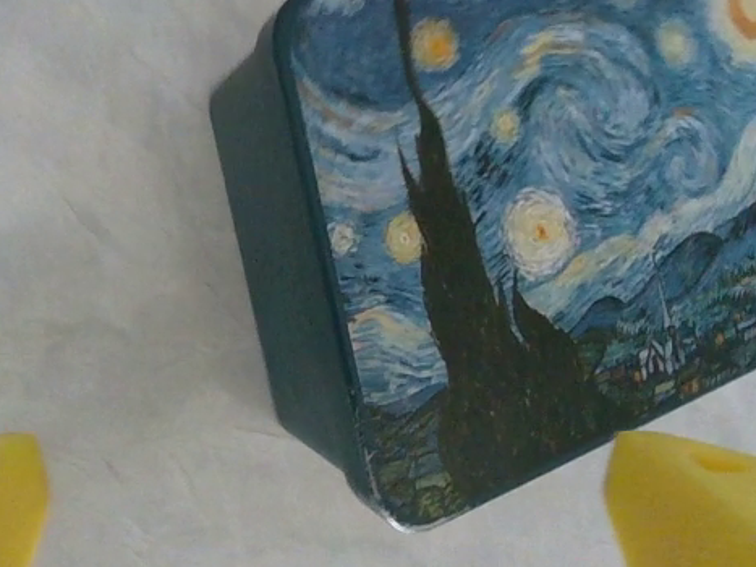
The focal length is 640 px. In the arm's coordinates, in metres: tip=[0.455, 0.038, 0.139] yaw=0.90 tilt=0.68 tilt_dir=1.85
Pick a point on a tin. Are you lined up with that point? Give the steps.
Tin: at (539, 240)
Going straight down, the gripper lands at: (163, 367)
Error right in the picture ≈ 0.079 m
Error up in the picture ≈ 0.037 m
Picture right, in the arm's axes = (cos(yaw), sin(yaw)) = (cos(0.90), sin(0.90)) = (0.622, 0.783)
Picture up, in the arm's axes = (-sin(yaw), cos(yaw)) = (-0.783, 0.622)
Move = error right × picture right + error up × picture up = 0.079 × (0.622, 0.783) + 0.037 × (-0.783, 0.622) = (0.020, 0.085) m
New position = tip + move = (0.455, 0.038) + (0.020, 0.085) = (0.475, 0.123) m
Length of the move = √(0.020² + 0.085²) = 0.087 m
Lined up (within 0.02 m)? 0.087 ≥ 0.02, so no
